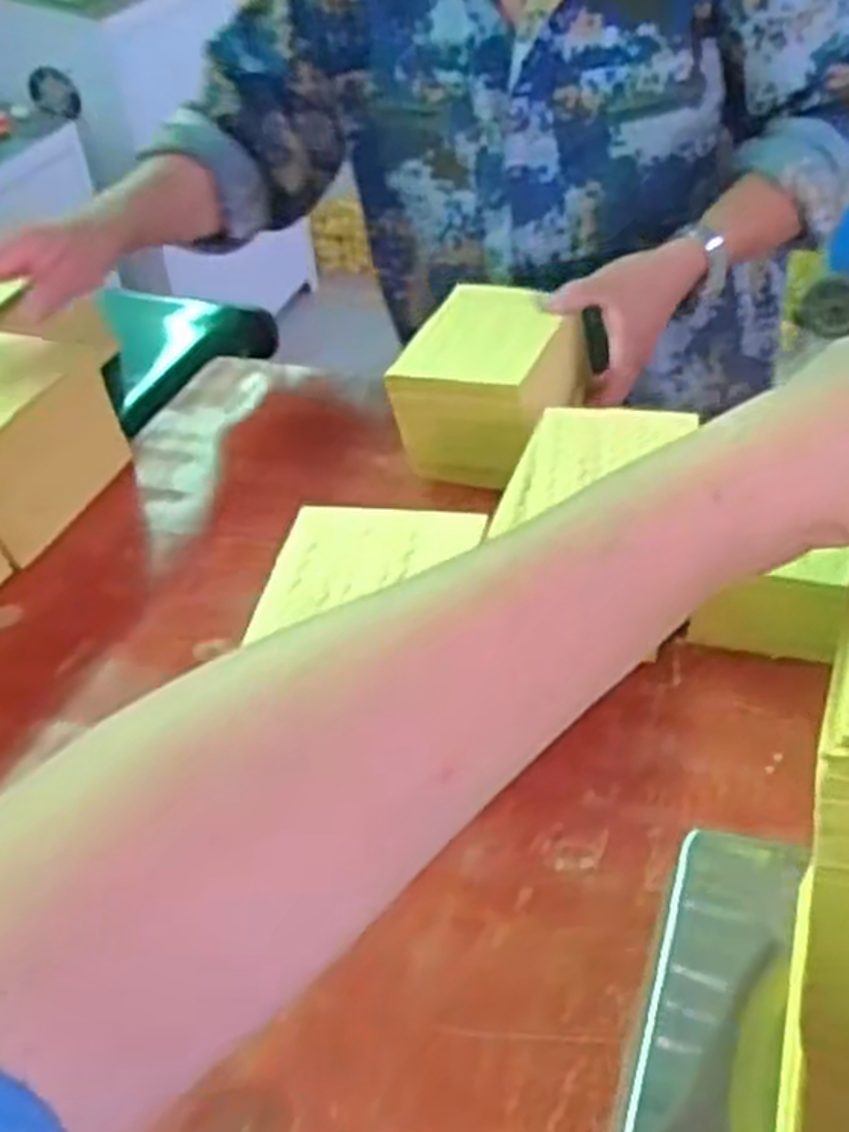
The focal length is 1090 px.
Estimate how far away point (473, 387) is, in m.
0.873
